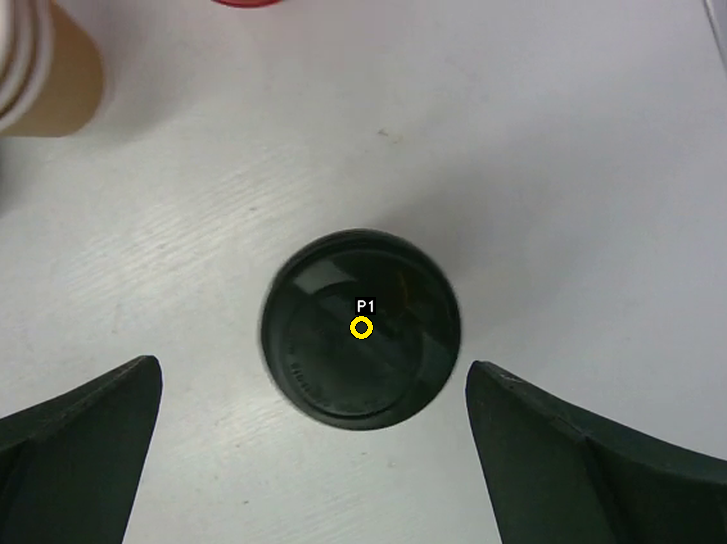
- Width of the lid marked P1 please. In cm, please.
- 8.5 centimetres
